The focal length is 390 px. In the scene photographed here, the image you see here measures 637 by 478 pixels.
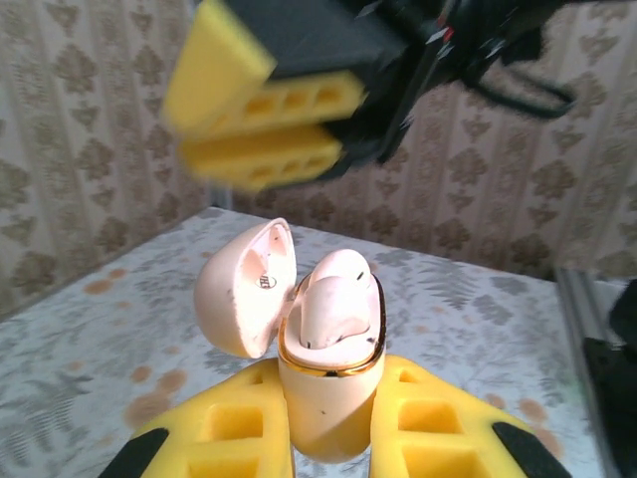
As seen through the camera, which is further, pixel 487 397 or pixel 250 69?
pixel 487 397

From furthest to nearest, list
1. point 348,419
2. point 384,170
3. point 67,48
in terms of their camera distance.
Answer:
point 384,170
point 67,48
point 348,419

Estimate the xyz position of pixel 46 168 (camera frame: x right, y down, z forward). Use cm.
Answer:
(-39.9, -10.3, 55.6)

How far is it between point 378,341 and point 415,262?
639mm

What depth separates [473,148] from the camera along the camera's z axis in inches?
26.66

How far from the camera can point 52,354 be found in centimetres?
46.0

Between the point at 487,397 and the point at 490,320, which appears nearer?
the point at 487,397

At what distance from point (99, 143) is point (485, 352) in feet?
2.164

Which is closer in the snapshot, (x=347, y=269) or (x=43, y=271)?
(x=347, y=269)

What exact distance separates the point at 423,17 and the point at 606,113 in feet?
2.039

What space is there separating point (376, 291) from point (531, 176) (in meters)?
0.676

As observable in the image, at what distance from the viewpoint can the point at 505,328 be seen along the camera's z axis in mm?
543

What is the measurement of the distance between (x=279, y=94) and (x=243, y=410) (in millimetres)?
90

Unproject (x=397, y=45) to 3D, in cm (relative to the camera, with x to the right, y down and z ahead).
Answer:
(2.5, -6.3, 12.5)

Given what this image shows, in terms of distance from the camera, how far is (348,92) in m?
0.127

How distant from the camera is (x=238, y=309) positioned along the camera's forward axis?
7.5 cm

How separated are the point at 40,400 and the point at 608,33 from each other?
0.855m

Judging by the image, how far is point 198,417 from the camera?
65mm

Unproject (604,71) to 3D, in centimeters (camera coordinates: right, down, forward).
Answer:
(41.7, -24.8, 56.6)

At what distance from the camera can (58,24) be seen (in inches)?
20.81

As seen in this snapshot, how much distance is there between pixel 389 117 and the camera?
0.158 m

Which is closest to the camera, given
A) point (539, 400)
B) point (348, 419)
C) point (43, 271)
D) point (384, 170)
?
point (348, 419)

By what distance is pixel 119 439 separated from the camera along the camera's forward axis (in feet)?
1.205
